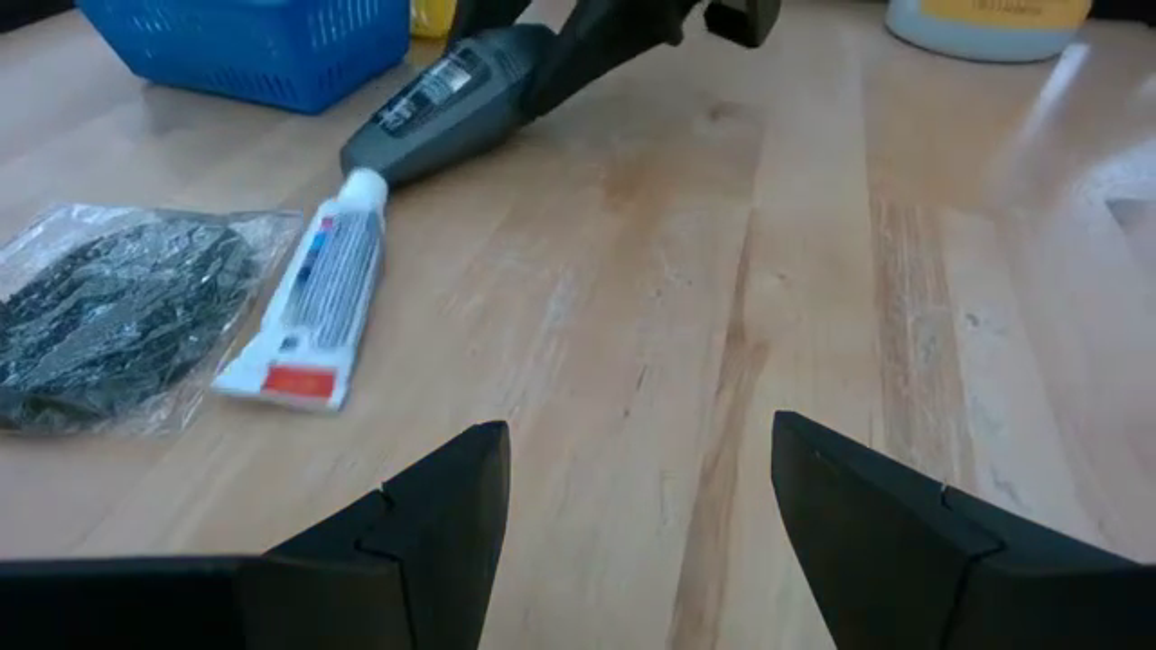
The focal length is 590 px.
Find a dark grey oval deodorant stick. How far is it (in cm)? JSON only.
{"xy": [452, 114], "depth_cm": 24.6}
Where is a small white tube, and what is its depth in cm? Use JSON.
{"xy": [291, 369], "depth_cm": 18.3}
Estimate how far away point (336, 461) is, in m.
0.165
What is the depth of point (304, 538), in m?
0.063
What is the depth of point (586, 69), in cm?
25.5
